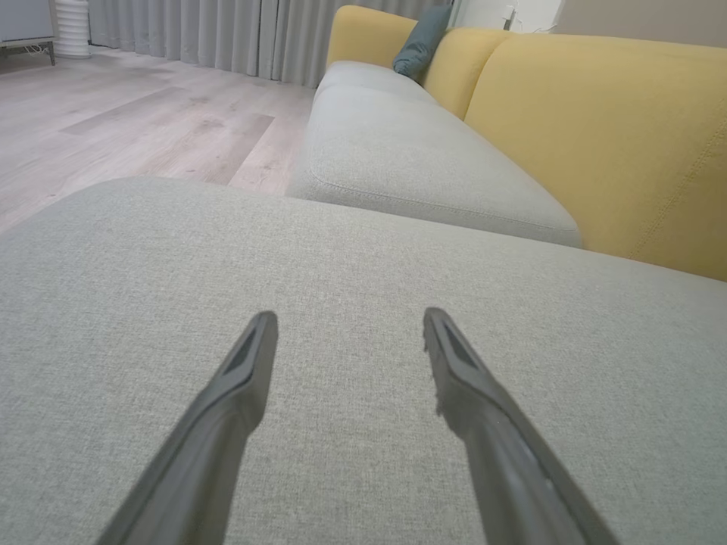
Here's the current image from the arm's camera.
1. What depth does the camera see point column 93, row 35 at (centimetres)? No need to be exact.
about 318cm
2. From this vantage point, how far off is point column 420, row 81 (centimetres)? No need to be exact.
about 234cm
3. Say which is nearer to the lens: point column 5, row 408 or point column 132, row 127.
point column 5, row 408
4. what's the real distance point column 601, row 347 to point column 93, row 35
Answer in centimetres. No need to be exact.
about 445cm
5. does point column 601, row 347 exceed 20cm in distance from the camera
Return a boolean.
true
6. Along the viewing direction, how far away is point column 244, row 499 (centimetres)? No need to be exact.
about 16cm
